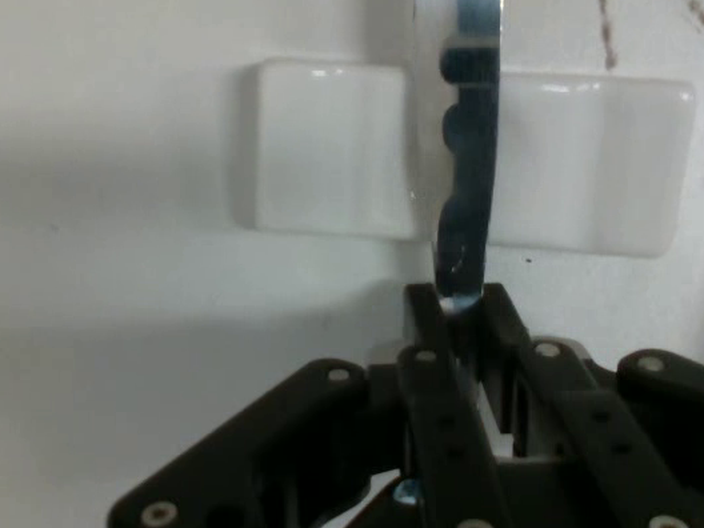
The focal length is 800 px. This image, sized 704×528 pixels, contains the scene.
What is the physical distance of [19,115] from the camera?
8.18 inches

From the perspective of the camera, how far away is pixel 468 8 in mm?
174

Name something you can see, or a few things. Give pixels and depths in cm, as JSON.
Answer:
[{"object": "knife", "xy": [471, 120], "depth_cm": 18.0}]

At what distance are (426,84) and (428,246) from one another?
4.4 cm

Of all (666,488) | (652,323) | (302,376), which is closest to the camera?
(666,488)

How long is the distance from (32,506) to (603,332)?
0.160m

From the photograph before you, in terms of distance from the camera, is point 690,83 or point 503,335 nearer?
point 503,335

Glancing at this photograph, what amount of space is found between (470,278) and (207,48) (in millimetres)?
89

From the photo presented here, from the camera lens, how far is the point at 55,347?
0.216 metres

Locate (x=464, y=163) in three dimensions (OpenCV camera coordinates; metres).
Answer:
(0.025, -0.023, 0.182)

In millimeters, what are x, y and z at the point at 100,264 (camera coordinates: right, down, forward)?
(-67, 0, 213)

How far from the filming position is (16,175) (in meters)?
0.210

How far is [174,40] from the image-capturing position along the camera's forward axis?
20.5cm

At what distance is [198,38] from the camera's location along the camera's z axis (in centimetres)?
20.5

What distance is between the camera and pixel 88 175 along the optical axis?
0.210 meters

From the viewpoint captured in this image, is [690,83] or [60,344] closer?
[690,83]

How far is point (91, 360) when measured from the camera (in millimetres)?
216

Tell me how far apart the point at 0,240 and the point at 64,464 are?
2.48 inches
